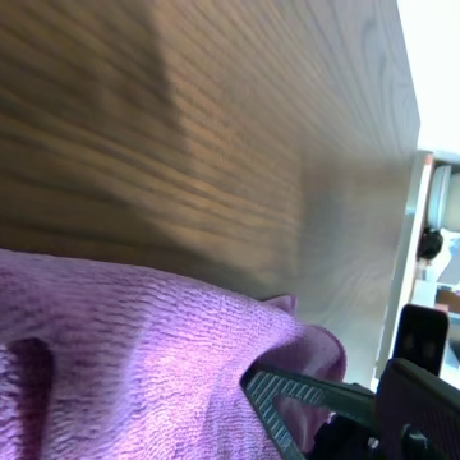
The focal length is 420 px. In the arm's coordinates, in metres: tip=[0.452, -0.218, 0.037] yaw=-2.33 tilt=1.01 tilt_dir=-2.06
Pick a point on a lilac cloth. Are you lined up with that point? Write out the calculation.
Lilac cloth: at (152, 337)
Where the gripper would land, going straight down: (98, 347)
Gap right in the image ≈ 0.023 m
Gap up in the image ≈ -0.007 m, after correcting for the viewing angle (in raw pixels, the point is above the landing spot)
Image right, in the arm's axes = (cos(yaw), sin(yaw)) = (cos(-2.33), sin(-2.33)) = (-0.688, -0.725)
Image up, in the arm's axes = (-sin(yaw), cos(yaw)) = (0.725, -0.688)
Move = gap right * image right + gap up * image up = 0.023 * (-0.688, -0.725) + (-0.007) * (0.725, -0.688) = (-0.021, -0.012) m
New position = tip + move = (0.452, -0.218) + (-0.021, -0.012) = (0.431, -0.230) m
Distance to move = sqrt((-0.021)^2 + (-0.012)^2) = 0.024 m
Lined up (within 0.02 m)? 0.024 >= 0.02, so no
